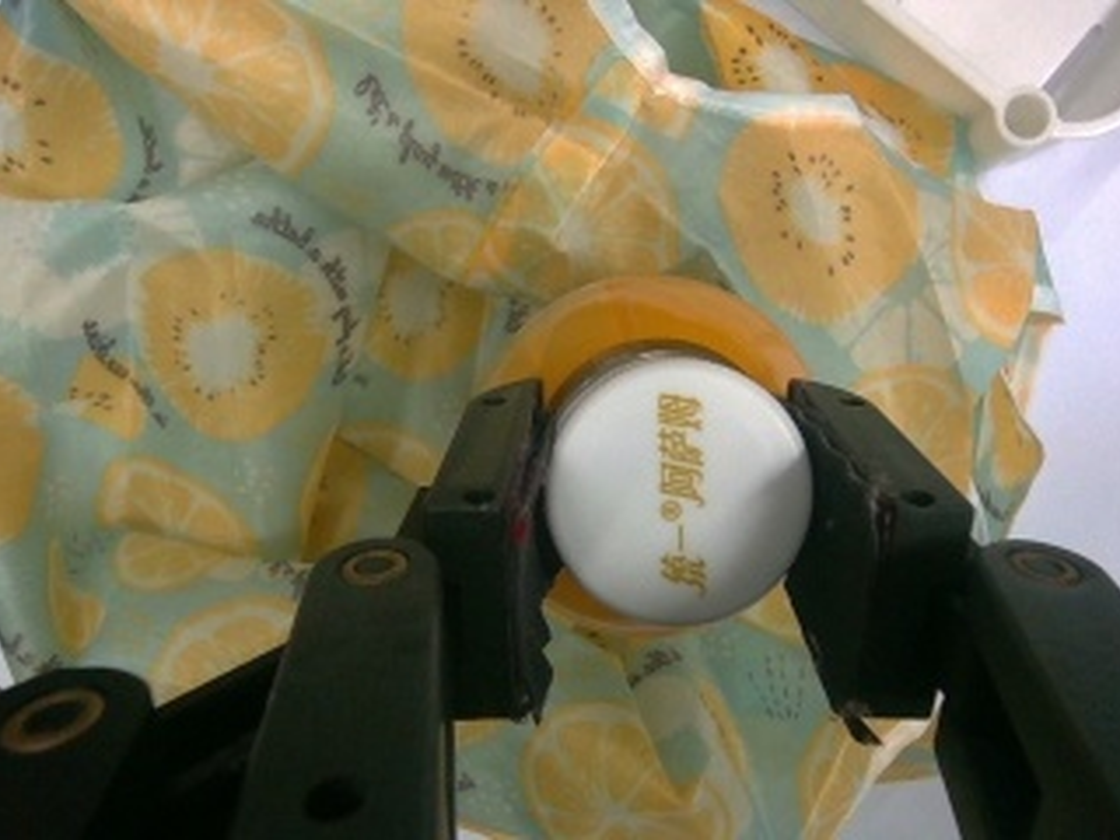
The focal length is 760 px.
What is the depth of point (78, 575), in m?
0.201
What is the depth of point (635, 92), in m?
0.165
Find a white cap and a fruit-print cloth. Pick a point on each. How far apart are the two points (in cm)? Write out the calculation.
White cap: at (680, 470), depth ≈ 9.2 cm
Fruit-print cloth: at (257, 201), depth ≈ 17.0 cm
Difference in the image plane ≈ 10.3 cm
Depth difference = 17.0 - 9.2 = 7.8 cm
Total distance = √(difference in the image plane² + depth difference²) = √(10.3² + 7.8²) = 12.9 cm
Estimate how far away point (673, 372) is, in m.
0.092
